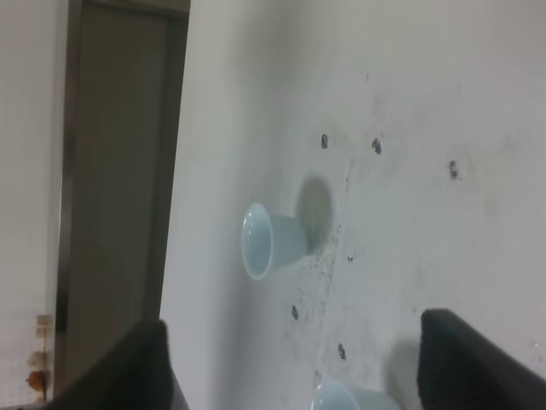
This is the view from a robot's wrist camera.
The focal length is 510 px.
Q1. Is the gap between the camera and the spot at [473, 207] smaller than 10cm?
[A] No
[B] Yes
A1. A

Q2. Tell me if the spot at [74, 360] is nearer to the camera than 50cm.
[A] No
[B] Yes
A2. A

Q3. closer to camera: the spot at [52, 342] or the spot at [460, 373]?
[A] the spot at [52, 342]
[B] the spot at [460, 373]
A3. B

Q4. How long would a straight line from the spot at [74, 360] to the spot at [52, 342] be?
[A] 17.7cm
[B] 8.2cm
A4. B

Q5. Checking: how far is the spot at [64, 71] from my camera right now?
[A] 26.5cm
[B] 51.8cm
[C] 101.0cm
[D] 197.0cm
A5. C

